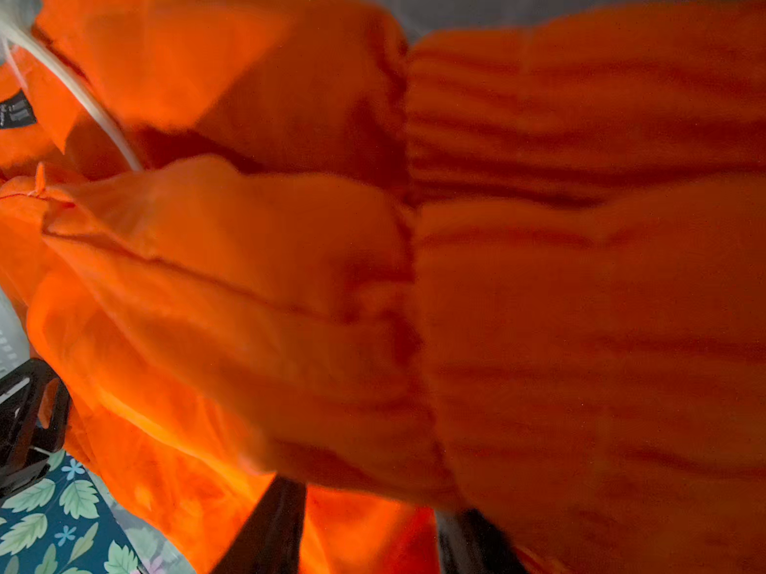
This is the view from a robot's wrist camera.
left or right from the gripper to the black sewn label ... left
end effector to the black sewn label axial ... 162 mm
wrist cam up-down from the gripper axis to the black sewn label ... up by 85 mm
